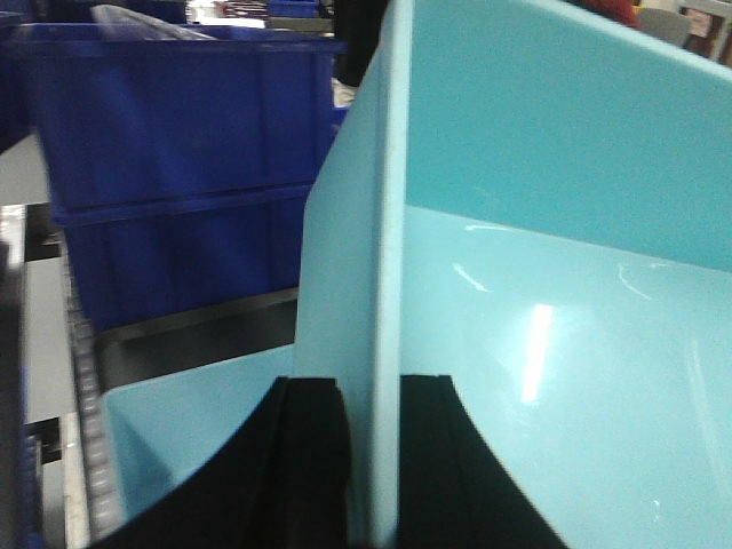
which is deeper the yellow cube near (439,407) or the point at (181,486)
yellow cube not visible

